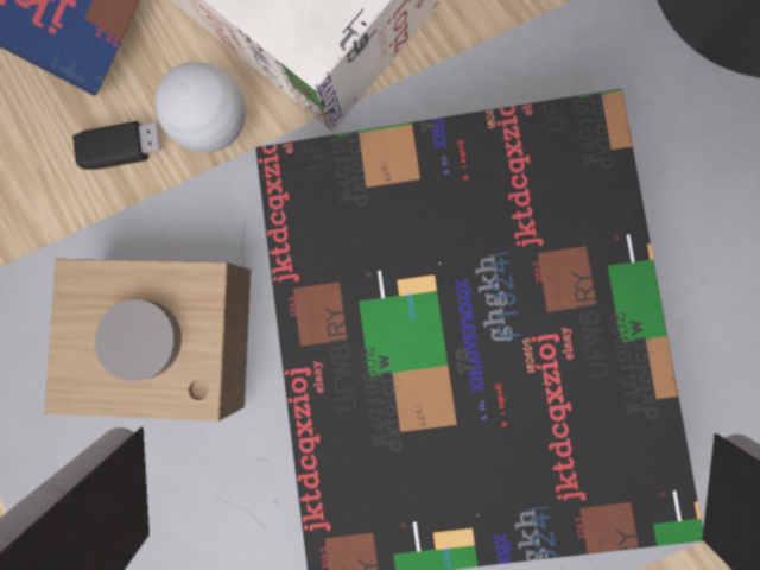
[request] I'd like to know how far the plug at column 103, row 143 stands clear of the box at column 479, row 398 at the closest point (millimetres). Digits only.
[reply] 61
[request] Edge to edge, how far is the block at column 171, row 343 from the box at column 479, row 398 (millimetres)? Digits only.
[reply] 20
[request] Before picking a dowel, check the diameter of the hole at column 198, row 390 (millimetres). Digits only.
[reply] 9
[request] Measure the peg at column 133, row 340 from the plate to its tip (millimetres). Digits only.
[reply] 7
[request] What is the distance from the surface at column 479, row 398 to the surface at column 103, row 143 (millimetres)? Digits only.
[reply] 218
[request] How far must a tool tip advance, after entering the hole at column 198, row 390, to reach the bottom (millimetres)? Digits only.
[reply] 4
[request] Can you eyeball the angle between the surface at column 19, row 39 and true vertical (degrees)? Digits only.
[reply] 49
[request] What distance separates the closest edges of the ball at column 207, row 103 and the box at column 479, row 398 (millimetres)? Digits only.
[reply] 21
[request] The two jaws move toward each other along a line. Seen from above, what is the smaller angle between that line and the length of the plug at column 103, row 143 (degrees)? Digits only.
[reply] 10
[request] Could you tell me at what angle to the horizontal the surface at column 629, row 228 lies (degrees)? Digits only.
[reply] 0
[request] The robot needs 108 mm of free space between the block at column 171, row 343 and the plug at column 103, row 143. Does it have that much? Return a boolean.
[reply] False
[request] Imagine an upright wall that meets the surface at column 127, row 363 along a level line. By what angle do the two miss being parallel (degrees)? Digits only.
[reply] 90
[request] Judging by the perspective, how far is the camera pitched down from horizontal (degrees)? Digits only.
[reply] 85
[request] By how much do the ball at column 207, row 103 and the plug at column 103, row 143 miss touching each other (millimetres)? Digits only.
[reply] 13
